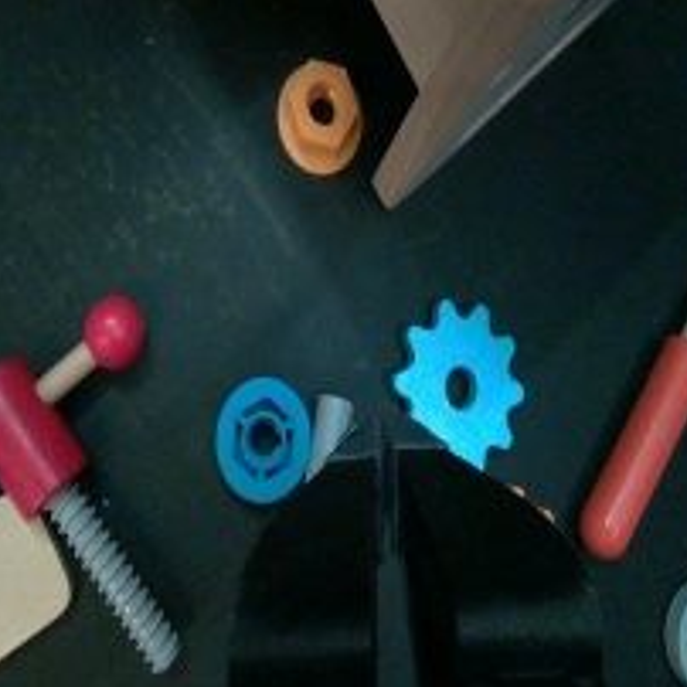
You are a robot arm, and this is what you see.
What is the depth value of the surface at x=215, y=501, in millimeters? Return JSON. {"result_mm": 197}
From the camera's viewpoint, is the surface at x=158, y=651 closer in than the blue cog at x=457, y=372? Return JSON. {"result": true}
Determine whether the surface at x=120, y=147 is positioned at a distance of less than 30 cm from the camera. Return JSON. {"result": true}
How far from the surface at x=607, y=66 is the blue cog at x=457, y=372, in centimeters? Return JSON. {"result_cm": 12.8}
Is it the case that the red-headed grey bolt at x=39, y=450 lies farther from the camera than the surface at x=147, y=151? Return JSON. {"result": false}
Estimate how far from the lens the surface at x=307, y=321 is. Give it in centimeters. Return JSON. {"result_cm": 20.8}
